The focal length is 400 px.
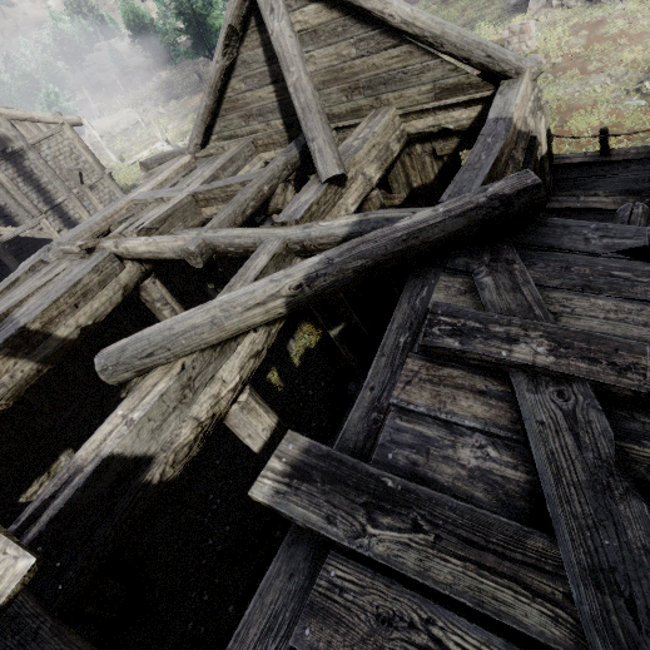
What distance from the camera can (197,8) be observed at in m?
45.5

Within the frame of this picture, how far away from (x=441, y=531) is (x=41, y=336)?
23.2 feet

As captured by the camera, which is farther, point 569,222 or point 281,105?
point 281,105

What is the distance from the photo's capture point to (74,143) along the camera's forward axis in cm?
2303

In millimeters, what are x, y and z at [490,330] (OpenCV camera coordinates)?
(1288, 38, 3038)

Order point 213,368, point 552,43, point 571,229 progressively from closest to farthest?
point 571,229
point 213,368
point 552,43

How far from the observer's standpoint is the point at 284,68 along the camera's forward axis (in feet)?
21.4

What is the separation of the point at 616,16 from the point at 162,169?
70.0 feet

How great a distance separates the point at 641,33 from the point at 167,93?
66.2 meters

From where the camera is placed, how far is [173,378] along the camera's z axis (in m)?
4.24

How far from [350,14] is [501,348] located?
7337mm

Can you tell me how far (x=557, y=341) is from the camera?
282 cm

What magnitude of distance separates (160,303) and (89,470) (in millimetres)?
5384

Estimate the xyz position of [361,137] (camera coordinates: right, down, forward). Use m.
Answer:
(0.69, -3.47, 7.32)

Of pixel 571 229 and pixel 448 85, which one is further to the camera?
pixel 448 85

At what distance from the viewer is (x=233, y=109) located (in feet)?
32.6

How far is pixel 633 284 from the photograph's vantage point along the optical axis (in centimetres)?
316

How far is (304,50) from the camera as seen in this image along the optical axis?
8081 mm

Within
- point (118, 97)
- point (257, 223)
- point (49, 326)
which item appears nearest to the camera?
point (49, 326)

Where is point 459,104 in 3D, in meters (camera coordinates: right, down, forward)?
(2.59, -4.24, 7.49)

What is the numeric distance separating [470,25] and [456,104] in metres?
23.0

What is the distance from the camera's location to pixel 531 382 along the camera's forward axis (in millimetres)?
2696

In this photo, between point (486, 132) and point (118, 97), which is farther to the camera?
point (118, 97)
